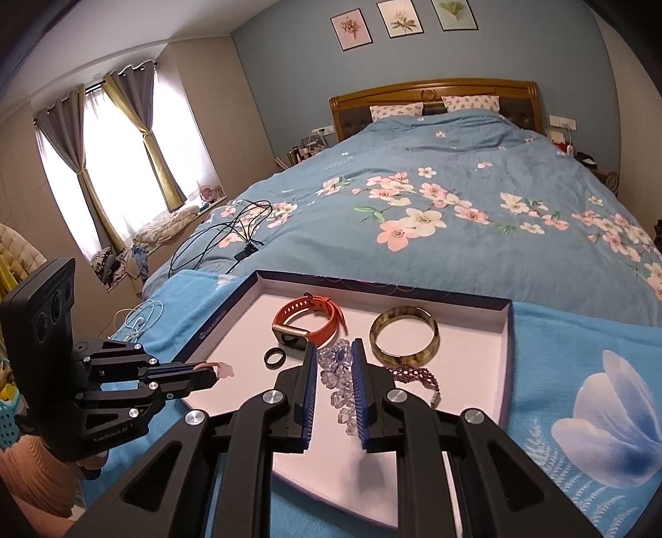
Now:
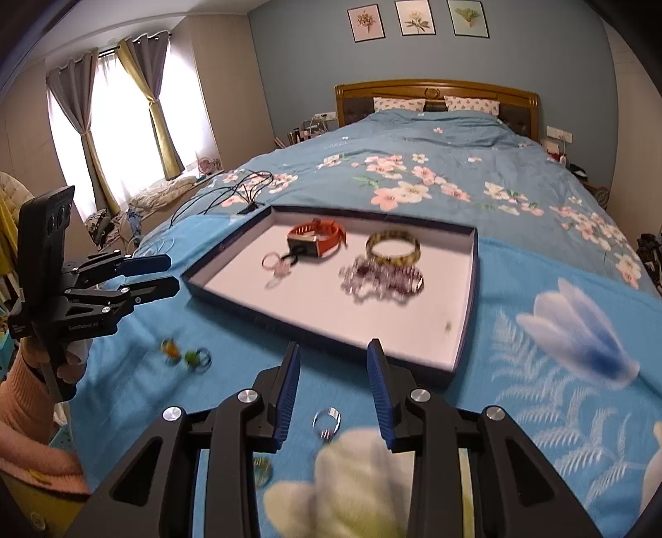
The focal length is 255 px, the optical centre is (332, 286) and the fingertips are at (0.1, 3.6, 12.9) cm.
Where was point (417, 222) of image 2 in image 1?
[434, 296]
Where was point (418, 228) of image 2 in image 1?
[436, 303]
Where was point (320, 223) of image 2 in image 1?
[313, 299]
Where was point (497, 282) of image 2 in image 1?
[534, 375]
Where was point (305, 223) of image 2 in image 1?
[295, 299]
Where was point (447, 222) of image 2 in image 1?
[474, 294]
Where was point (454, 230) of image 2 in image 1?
[482, 305]
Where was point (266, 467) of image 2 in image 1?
out of view
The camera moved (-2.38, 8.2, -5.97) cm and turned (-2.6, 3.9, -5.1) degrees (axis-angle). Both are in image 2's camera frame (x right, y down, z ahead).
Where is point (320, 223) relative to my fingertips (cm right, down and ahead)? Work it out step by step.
In image 1: (313, 299)
Lens distortion: small
Without the rotation = (313, 299) rotated by (2.6, -3.9, 5.1) degrees = (295, 285)
Shift in y = 285 - 223 = 62 px
Pixels from centre = 285 - 286 = -1 px
Depth = (focal length * move down - pixels from centre * move ahead) / shift = (255 * 8.2 - (-1) * (-5.97)) / 62 = (2091 - 5.97) / 62 = 2085.03 / 62 = 33.6 cm
Right of the camera ~ -1.6 cm
Down from the camera ~ -8.5 cm
Offset = (right, down, depth) - fingertips = (-1.6, -8.5, 33.6) - (0.1, 3.6, 12.9) = (-1.7, -12.1, 20.7) cm
Between the fingers? no
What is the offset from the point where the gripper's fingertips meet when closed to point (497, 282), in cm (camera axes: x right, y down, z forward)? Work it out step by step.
In image 1: (534, 375)
Lens distortion: too large to triangulate
Depth ~ 21.9 cm
Right of the camera ~ 16.7 cm
Down from the camera ~ -0.5 cm
Offset = (right, down, depth) - fingertips = (16.7, -0.5, 21.9) - (0.1, 3.6, 12.9) = (16.6, -4.1, 9.0) cm
Between the fingers? no
